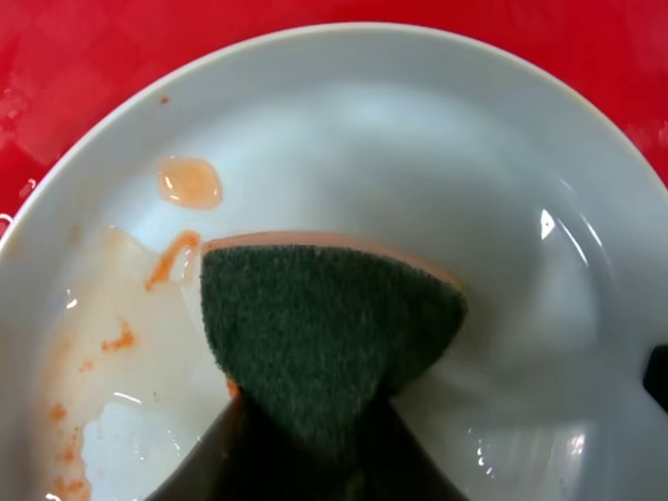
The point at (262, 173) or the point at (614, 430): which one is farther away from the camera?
I'd go with the point at (614, 430).

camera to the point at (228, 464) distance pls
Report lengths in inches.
It's roughly 2.5 in from the lens.

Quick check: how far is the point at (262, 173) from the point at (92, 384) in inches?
Somewhere around 2.6 in.

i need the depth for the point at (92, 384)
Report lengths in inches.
Roughly 4.1 in.

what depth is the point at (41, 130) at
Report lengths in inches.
Looks like 4.0 in.

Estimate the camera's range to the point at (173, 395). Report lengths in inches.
The point at (173, 395) sits about 4.3 in away.

